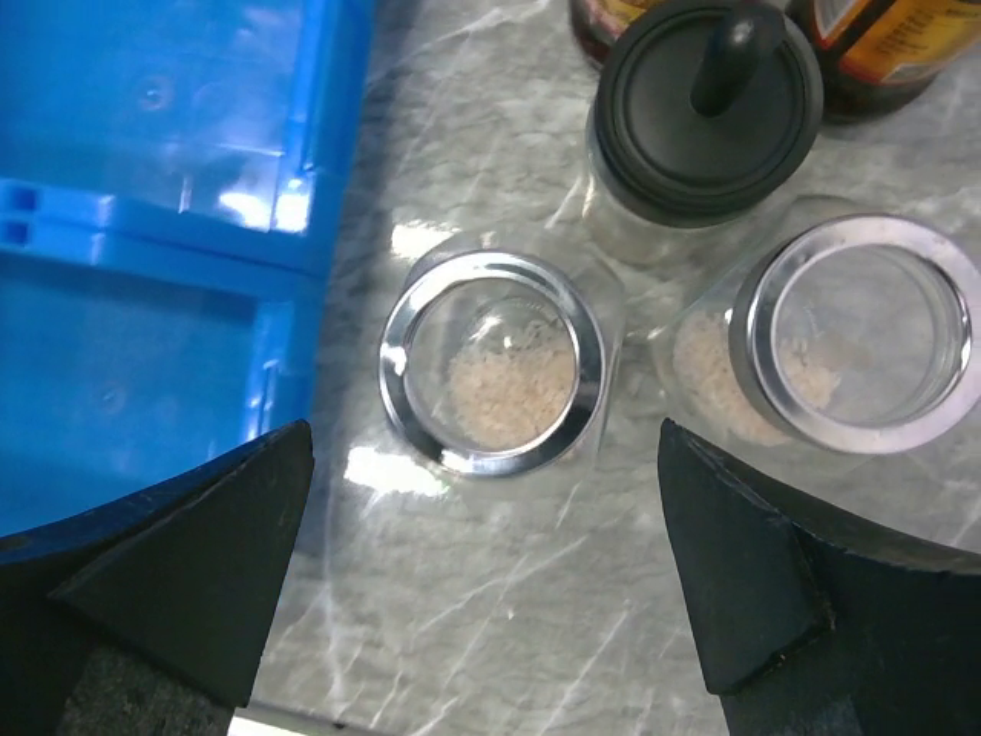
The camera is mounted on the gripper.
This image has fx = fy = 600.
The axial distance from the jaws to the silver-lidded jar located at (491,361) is 101 millimeters.
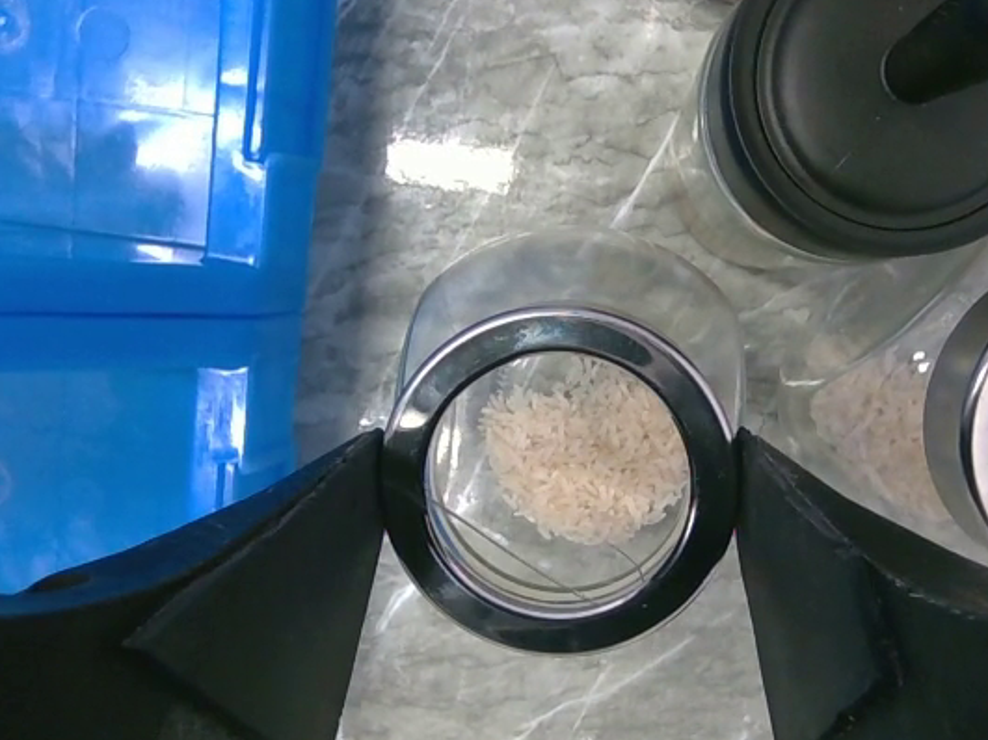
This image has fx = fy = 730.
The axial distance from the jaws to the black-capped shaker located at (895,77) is 30 millimeters.
